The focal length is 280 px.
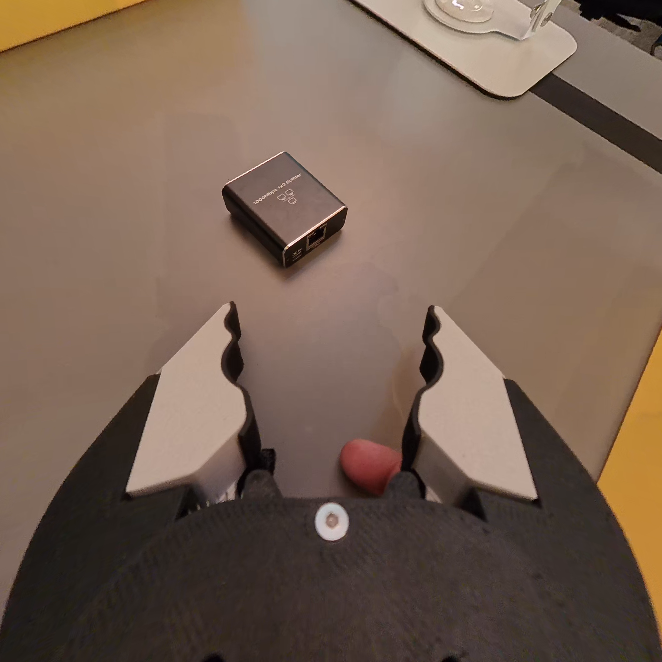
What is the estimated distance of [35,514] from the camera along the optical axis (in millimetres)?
121

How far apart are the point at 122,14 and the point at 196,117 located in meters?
0.14

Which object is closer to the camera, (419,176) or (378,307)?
(378,307)

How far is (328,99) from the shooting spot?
0.23 m

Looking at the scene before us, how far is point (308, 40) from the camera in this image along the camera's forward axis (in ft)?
0.83

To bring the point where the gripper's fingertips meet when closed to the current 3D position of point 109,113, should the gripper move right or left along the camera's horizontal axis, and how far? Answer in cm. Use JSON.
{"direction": "left", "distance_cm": 16.0}

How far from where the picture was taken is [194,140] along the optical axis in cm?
20.1

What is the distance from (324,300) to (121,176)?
0.16 metres

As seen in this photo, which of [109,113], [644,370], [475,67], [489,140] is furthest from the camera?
[475,67]

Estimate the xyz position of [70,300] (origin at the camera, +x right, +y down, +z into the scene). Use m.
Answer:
(-0.144, -0.017, 0.153)

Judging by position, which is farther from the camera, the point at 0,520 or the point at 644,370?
the point at 644,370

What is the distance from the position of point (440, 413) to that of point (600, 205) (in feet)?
0.89

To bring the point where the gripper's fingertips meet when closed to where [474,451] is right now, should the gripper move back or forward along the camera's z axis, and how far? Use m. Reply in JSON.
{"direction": "back", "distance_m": 0.087}

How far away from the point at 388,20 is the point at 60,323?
382 mm

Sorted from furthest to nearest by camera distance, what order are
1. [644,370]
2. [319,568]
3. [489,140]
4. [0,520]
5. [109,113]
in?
[489,140] → [109,113] → [644,370] → [0,520] → [319,568]

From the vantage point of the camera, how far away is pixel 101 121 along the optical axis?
19.7 cm

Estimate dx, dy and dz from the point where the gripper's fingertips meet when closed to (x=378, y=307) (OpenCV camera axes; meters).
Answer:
(0.029, 0.000, 0.021)

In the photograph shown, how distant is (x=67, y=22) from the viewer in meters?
0.22

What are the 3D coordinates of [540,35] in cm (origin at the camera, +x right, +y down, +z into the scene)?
(22.3, -31.4, 29.5)

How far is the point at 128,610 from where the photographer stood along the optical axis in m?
0.04

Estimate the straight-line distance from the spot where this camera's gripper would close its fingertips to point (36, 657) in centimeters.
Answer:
13.5

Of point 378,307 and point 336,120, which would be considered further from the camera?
point 336,120

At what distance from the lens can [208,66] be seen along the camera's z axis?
0.23 metres

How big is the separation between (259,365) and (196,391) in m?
0.07

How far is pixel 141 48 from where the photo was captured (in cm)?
22.6

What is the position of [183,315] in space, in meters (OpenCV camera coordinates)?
(-0.084, -0.009, 0.158)

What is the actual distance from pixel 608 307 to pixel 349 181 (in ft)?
0.66
